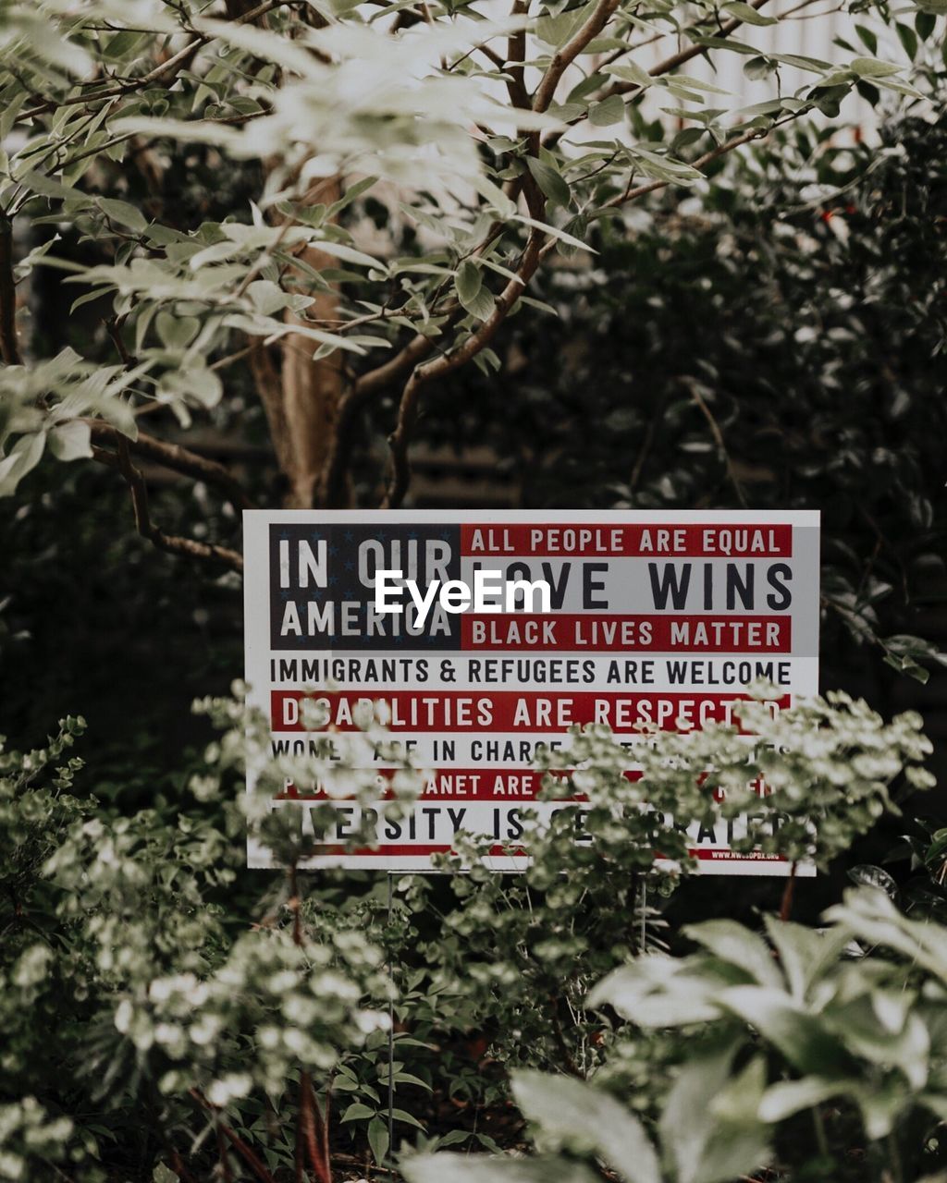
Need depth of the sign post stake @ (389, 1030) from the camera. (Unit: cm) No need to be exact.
Approx. 135 centimetres.
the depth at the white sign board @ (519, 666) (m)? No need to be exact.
Approx. 1.50 metres.
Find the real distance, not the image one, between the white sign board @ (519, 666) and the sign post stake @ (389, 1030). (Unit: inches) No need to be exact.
Approx. 16 inches.
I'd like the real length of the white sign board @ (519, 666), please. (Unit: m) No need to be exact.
Approx. 0.61 metres.
